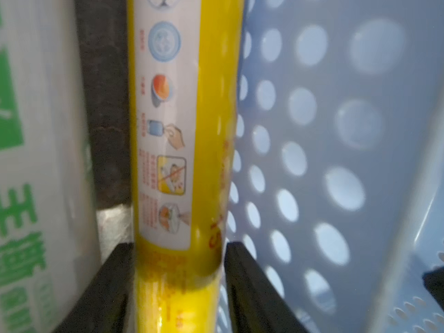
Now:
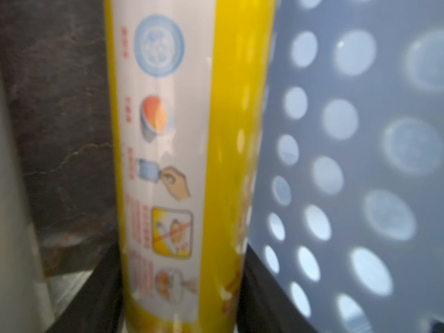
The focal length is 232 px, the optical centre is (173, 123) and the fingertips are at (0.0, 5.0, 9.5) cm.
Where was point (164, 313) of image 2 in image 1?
[165, 242]
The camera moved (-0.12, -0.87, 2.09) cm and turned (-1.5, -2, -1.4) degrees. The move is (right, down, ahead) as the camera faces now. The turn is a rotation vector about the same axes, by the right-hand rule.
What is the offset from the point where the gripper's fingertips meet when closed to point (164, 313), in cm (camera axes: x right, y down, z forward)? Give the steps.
In image 1: (165, 242)
Lens distortion: small
With the camera's turn undone = (165, 242) rotated by (1.5, 2, 1.4) degrees = (170, 234)
Shift in y = 234 - 313 = -79 px
Pixels from centre = 234 - 123 = 111 px
Depth = (focal length * move down - pixels from centre * move ahead) / shift = (232 * (-0.87) - 111 * 2.09) / (-79) = (-201.84 - 231.99) / (-79) = -433.83 / (-79) = 5.5 cm
Right of the camera ~ -0.2 cm
Down from the camera ~ 4.2 cm
Offset = (right, down, depth) - fingertips = (-0.2, 4.2, 5.5) - (0.0, 5.0, 9.5) = (-0.2, -0.8, -4.0) cm
Between the fingers? no
